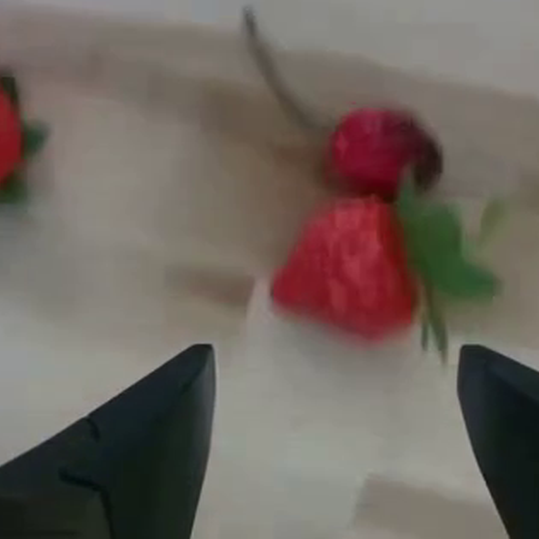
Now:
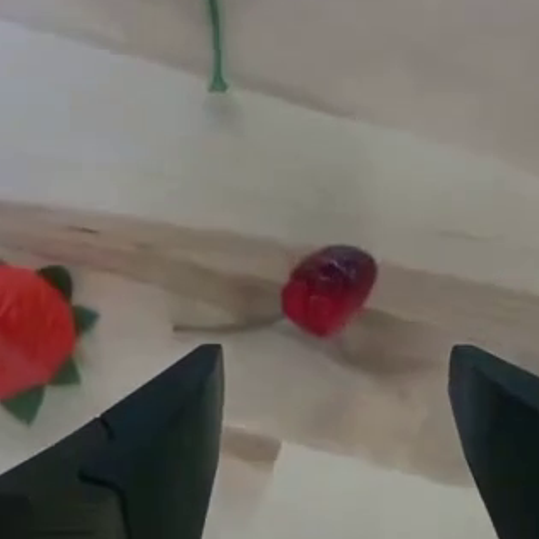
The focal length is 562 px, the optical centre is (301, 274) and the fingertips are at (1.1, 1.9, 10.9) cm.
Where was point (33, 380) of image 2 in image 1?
out of view
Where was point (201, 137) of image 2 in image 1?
out of view
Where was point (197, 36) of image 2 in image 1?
out of view
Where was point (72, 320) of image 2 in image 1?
[19, 134]
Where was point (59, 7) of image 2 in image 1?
out of view
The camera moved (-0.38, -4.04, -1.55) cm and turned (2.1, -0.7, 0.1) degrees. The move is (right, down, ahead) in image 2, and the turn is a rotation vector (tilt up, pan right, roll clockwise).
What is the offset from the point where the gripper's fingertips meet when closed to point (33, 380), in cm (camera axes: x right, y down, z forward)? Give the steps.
Same point in image 1: out of view, so can't triangulate
Depth by eye ≈ 13.2 cm
Right of the camera = (x − centre x) × depth / focal length = (33 − 301) × 13.2 / 562 = -6.3 cm
Down from the camera = (y − centre y) × depth / focal length = (380 − 274) × 13.2 / 562 = 2.5 cm
Offset = (right, down, depth) − fingertips = (-6.3, 2.5, 13.2) − (1.1, 1.9, 10.9) = (-7.4, 0.6, 2.3) cm
Between the fingers? no
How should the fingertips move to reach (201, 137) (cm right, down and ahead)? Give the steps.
Same point in image 1: out of view, so can't triangulate
Depth by eye ≈ 13.9 cm
Right of the camera = (x − centre x) × depth / focal length = (201 − 301) × 13.9 / 562 = -2.5 cm
Down from the camera = (y − centre y) × depth / focal length = (137 − 274) × 13.9 / 562 = -3.4 cm
Offset = (right, down, depth) − fingertips = (-2.5, -3.4, 13.9) − (1.1, 1.9, 10.9) = (-3.6, -5.3, 3.0) cm
Between the fingers? no
